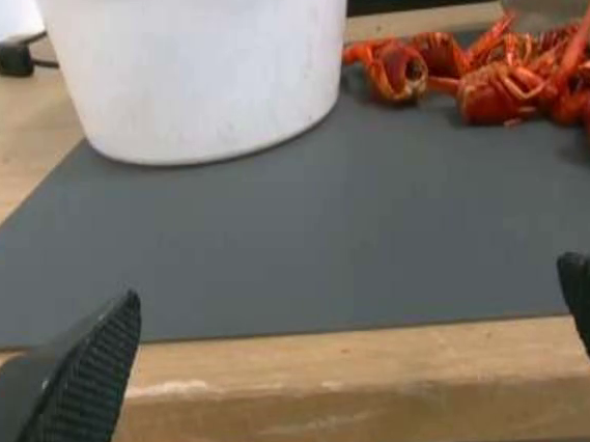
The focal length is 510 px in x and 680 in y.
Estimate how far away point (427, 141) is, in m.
0.303
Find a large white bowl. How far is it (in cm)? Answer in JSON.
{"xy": [200, 42], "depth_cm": 27.0}
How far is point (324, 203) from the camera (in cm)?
25.4
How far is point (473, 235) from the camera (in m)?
0.220
